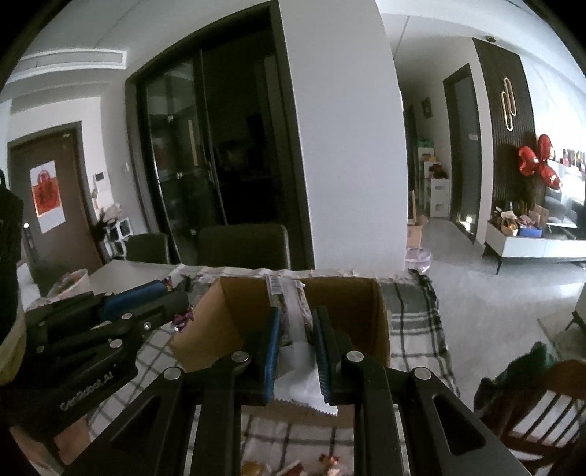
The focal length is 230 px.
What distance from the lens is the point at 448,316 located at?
1.257 m

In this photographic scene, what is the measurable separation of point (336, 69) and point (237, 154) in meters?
0.916

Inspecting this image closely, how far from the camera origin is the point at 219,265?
76.9 cm

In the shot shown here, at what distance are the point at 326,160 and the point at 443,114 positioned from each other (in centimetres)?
281.7

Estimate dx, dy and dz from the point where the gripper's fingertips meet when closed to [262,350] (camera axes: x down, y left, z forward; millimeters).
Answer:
(2, 14, -48)

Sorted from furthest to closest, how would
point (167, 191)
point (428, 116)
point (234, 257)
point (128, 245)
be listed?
1. point (428, 116)
2. point (167, 191)
3. point (128, 245)
4. point (234, 257)

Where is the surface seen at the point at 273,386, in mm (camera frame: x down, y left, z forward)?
(47, 8, 70)

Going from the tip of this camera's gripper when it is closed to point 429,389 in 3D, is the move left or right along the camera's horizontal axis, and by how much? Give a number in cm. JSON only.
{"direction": "right", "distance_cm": 4.3}

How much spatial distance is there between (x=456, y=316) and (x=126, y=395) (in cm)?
172.3

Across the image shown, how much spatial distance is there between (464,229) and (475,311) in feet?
5.488

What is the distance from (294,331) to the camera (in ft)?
0.371

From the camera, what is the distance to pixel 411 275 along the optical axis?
1.697 feet

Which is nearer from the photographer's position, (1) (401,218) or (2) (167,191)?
(1) (401,218)

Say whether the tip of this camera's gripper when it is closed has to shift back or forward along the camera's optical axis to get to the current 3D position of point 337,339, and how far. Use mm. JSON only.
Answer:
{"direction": "back", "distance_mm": 41}

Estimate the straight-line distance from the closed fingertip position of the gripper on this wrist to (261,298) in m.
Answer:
0.213

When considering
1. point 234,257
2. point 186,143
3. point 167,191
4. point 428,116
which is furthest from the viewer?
point 428,116

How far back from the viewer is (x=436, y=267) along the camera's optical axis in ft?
5.974

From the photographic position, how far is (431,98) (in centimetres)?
261.8

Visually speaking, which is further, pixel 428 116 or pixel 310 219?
pixel 428 116

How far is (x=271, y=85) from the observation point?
119.4cm

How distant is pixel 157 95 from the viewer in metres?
1.329

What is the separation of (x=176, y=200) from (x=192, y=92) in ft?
3.110

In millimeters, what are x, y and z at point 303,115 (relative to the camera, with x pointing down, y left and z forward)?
(-779, -37, 1119)

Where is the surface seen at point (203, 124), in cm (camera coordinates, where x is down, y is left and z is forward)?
(-95.1, 69.2, 138.8)

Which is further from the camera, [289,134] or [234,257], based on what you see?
[289,134]

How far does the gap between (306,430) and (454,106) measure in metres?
3.641

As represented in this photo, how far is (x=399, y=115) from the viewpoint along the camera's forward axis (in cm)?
98.4
